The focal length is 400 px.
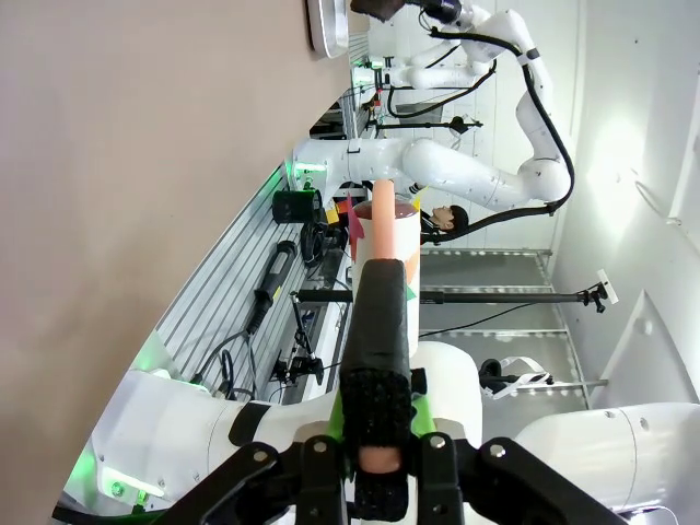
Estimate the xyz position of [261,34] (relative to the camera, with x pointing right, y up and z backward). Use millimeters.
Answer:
(-114, 301, -441)

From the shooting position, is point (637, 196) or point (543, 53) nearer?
point (637, 196)

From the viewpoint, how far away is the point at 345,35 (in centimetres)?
88.2

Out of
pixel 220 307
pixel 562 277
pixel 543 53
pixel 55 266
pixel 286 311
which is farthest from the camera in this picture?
pixel 562 277

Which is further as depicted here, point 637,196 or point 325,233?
point 637,196

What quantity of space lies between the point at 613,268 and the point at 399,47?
2682 mm

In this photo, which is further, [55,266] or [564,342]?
[564,342]

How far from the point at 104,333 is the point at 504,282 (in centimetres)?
429.6

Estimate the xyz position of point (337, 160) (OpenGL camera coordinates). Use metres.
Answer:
(-0.033, 0.278, -0.995)

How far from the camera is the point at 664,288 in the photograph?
6.458 ft

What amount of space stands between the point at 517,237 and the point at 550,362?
1693mm

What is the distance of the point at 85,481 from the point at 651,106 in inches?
125.19

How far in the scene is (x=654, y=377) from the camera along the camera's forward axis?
199.1cm

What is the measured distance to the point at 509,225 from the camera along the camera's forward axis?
422.0 centimetres

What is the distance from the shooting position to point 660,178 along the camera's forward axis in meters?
1.996

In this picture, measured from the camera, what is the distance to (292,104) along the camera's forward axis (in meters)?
0.581

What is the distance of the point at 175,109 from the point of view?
28.8 cm

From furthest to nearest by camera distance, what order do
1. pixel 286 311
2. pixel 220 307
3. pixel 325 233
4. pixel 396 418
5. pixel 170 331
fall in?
pixel 325 233, pixel 286 311, pixel 220 307, pixel 170 331, pixel 396 418

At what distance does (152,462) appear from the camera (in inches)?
12.45

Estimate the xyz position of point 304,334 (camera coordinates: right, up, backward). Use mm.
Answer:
(-114, -165, -983)

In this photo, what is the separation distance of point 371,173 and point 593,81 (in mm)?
3225

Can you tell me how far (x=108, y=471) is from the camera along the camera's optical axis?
1.026 ft

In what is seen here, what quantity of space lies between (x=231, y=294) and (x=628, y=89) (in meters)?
3.155
